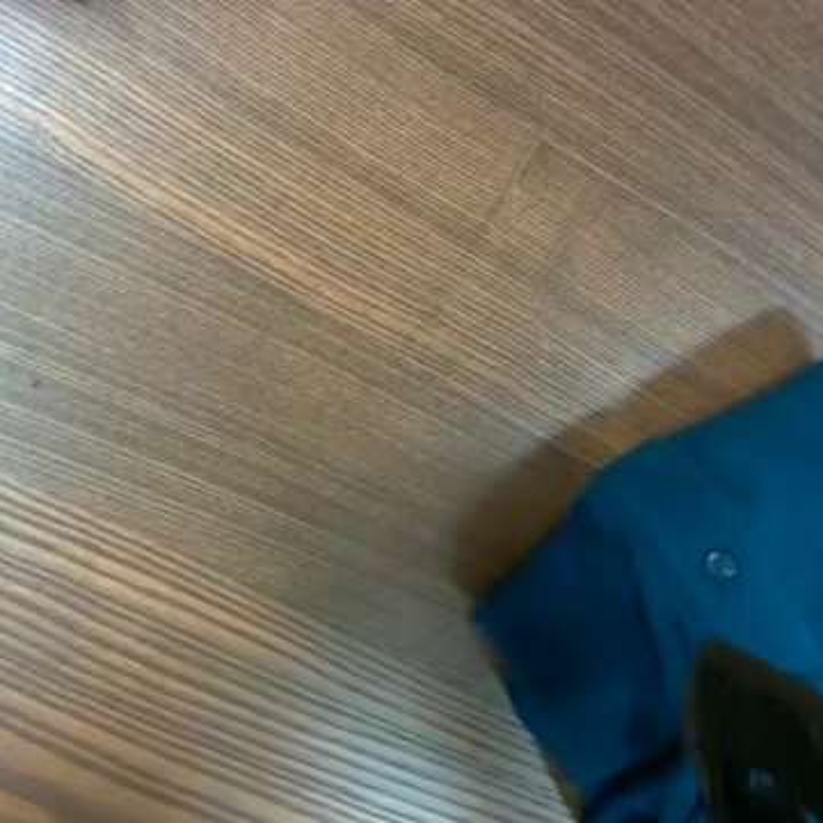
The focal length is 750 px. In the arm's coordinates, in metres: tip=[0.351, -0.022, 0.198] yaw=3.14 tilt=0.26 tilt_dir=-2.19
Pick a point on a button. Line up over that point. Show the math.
Button: at (716, 563)
Going straight down, the gripper lands at: (248, 371)
Gap right in the image ≈ 0.185 m
Gap up in the image ≈ -0.075 m
Image right, in the arm's axes = (cos(yaw), sin(yaw)) = (cos(3.14), sin(3.14)) = (-1.000, 0.002)
Image up, in the arm's axes = (-sin(yaw), cos(yaw)) = (-0.002, -1.000)
Move = gap right · image right + gap up · image up = 0.185 · (-1.000, 0.002) + (-0.075) · (-0.002, -1.000) = (-0.185, 0.075) m
Target = tip + move = (0.351, -0.022) + (-0.185, 0.075) = (0.166, 0.053) m
Distance to move = √((-0.185)² + 0.075²) = 0.200 m
Lined up to begin with (within 0.02 m)? 0.200 ≥ 0.02, so no
